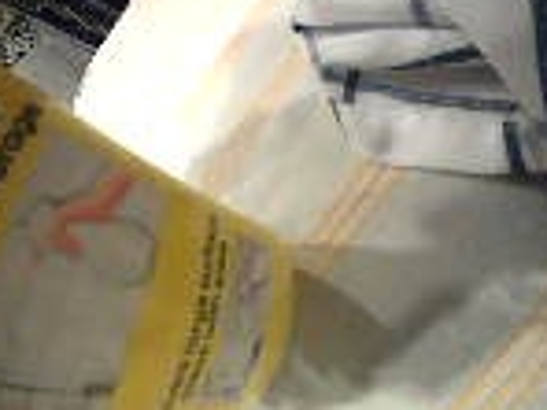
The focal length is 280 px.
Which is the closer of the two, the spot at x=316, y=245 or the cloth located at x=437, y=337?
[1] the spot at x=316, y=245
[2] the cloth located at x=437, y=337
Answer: [2]
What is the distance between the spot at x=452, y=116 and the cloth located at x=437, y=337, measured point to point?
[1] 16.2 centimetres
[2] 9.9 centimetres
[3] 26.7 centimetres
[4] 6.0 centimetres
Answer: [4]
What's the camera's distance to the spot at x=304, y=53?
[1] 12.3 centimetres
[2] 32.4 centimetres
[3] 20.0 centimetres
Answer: [1]
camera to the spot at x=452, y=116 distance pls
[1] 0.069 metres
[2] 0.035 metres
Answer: [1]
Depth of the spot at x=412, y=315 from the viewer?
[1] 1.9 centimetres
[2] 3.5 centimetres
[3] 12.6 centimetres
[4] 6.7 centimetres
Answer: [4]
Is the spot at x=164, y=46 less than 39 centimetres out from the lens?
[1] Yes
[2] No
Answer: [1]
